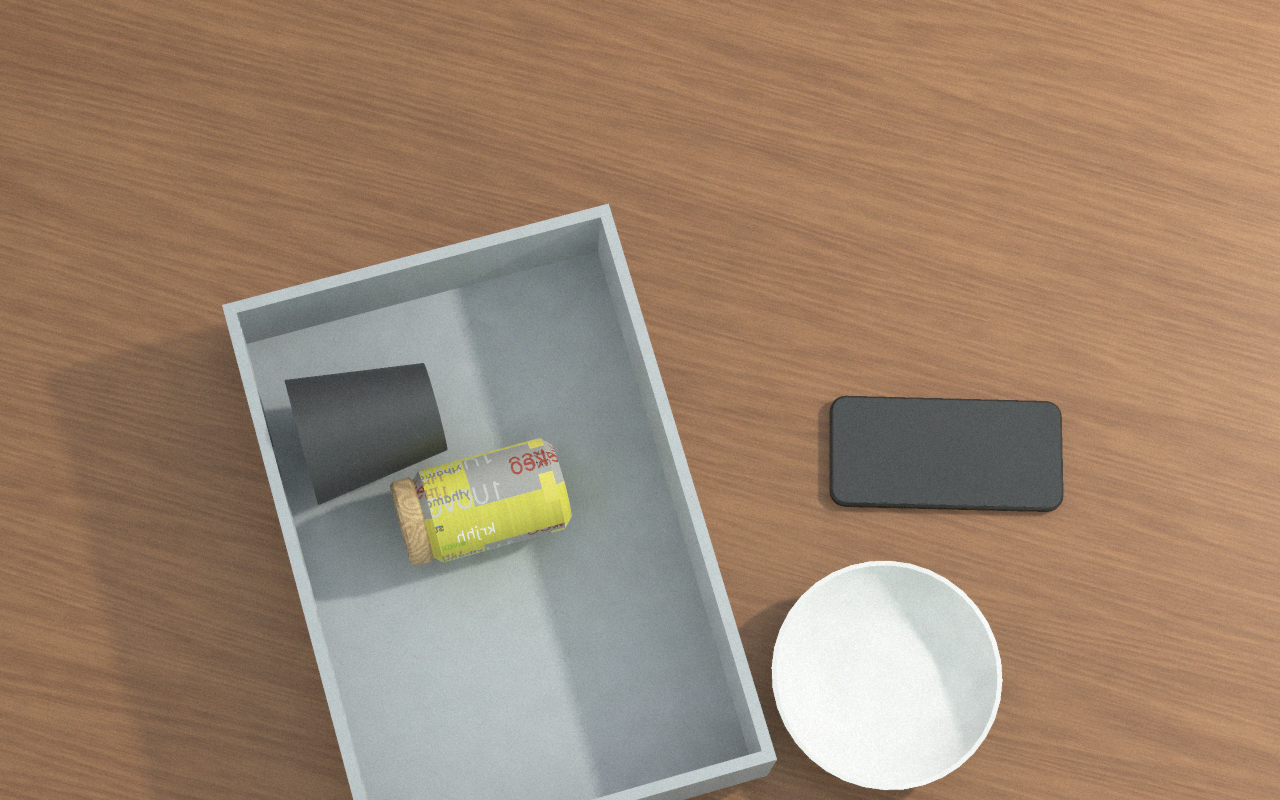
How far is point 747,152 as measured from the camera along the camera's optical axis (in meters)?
1.994

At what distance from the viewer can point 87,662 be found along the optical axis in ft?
6.181

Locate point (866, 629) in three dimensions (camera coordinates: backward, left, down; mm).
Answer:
(-1907, -149, 151)

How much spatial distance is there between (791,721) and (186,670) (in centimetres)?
39.4

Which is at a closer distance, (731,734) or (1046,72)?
(731,734)

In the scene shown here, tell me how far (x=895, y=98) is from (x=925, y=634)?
0.378m

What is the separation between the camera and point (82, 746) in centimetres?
187.0

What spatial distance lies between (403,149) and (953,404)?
41.3 cm

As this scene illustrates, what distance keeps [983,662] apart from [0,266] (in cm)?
70.7

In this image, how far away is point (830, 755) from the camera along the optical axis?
1.870m

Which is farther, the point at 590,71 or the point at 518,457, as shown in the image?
the point at 590,71

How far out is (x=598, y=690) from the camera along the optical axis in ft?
6.200

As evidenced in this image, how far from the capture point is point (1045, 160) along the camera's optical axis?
2.002m

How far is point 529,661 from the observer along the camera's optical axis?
1.893 metres

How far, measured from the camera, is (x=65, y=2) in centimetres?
200.2

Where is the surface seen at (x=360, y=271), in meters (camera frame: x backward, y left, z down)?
(-1.882, 0.181, -0.083)

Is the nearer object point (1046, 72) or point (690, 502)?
point (690, 502)
